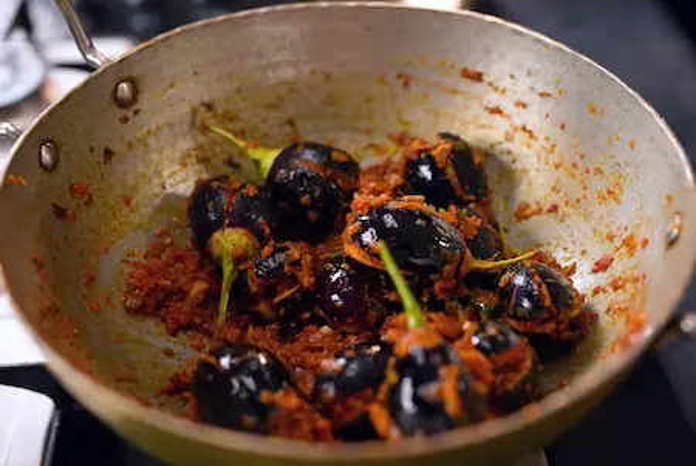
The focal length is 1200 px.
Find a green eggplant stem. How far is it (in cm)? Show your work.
Location: (226, 259)
Edge pixels: (218, 327), (234, 228)
Size in the image = √((234 - 218)² + (327 - 228)²) = 100 px
Physical size ≈ 4.7 cm
Depth = focal length × physical size / size in the image = 1200 × 4.7 / 100 = 56.4 cm
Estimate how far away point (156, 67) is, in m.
0.61
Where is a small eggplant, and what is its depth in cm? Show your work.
Location: (423, 378)
Edge pixels: (382, 243), (435, 432)
Size in the image = √((435 - 382)² + (432 - 243)²) = 196 px
Physical size ≈ 7.4 cm
Depth = focal length × physical size / size in the image = 1200 × 7.4 / 196 = 45.3 cm
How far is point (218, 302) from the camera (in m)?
0.58
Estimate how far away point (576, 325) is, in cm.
53.9
